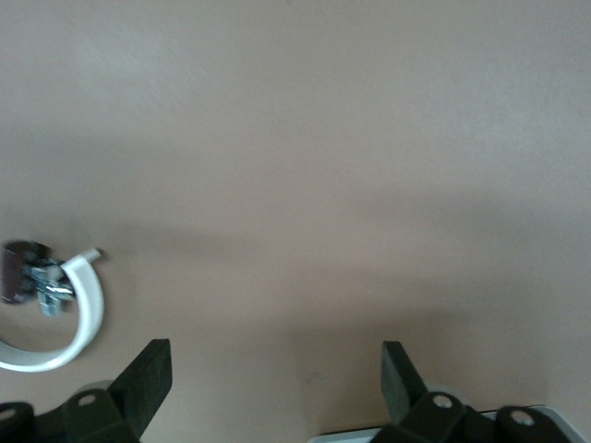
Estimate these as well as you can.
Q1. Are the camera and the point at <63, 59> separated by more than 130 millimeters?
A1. Yes.

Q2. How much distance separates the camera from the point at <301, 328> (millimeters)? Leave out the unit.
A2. 388

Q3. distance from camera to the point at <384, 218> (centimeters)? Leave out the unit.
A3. 35.5

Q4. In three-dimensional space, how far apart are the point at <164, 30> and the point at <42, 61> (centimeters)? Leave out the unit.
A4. 11.7

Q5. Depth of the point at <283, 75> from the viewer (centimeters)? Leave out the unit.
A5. 32.3

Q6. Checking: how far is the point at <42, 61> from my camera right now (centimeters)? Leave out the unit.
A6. 32.4

